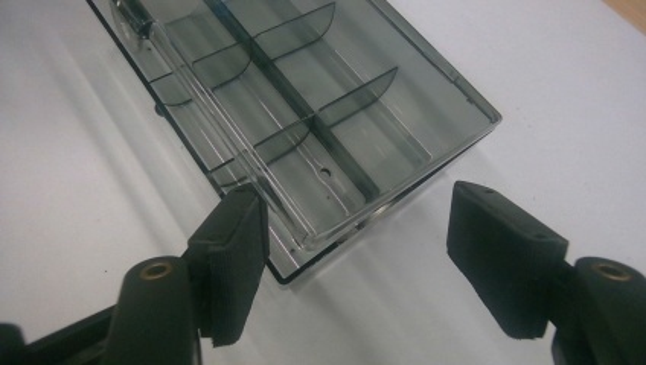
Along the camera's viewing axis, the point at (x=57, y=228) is 15.4cm out.
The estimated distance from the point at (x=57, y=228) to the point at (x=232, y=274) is 13.6cm.
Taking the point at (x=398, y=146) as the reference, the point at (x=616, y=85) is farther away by 4.7cm.
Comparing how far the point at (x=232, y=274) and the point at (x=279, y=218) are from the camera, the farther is the point at (x=279, y=218).
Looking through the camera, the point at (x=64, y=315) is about 14.1cm away.
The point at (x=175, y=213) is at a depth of 16.4cm.
